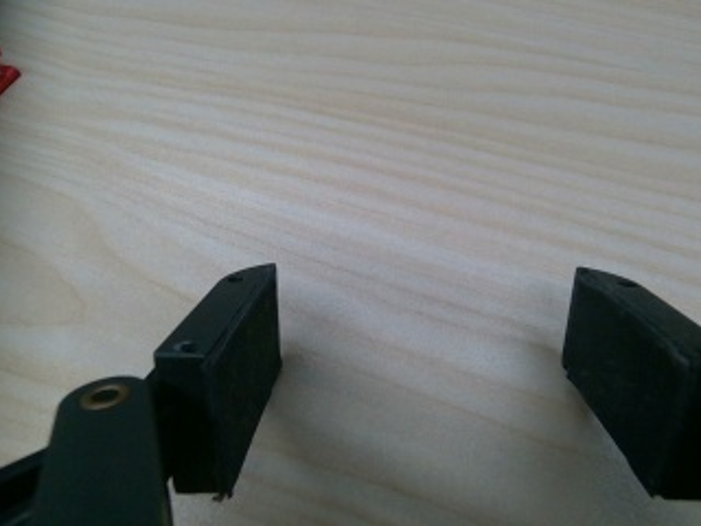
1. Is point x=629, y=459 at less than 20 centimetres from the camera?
yes
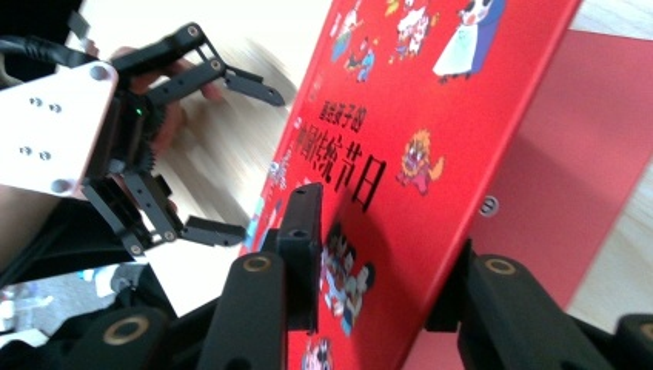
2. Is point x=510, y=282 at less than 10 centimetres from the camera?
yes
